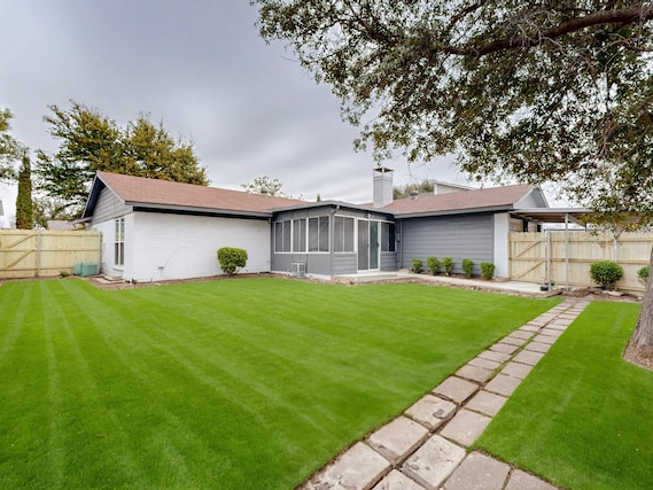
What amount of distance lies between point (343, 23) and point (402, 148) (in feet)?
6.94

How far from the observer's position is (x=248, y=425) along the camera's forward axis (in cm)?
234

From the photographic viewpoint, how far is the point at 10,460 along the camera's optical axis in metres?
1.96

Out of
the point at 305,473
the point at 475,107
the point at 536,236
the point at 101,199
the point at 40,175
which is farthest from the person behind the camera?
the point at 40,175

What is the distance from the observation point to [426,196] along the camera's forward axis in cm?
1606

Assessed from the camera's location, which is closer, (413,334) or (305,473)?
(305,473)

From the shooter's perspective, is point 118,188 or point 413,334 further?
point 118,188

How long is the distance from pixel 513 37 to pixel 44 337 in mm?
7500

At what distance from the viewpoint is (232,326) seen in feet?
16.6

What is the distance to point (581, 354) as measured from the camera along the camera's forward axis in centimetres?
391

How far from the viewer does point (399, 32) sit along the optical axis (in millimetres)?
4354

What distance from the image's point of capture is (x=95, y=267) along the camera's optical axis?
489 inches

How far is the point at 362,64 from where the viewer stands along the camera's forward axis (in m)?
4.88

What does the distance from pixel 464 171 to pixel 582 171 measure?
6.00ft

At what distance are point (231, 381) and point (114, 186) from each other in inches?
409

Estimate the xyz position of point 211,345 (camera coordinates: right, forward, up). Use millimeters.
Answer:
(-1512, 4130, -1333)

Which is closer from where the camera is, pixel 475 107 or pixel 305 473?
pixel 305 473

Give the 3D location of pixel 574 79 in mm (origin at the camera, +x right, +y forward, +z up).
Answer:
(3736, 4729, 2489)

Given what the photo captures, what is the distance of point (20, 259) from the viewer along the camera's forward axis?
11.3m

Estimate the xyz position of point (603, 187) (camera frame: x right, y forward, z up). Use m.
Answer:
(4.61, 5.23, 0.95)

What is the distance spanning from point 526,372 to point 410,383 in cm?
140

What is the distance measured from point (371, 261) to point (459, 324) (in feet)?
24.0

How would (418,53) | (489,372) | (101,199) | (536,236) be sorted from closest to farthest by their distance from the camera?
(489,372)
(418,53)
(536,236)
(101,199)
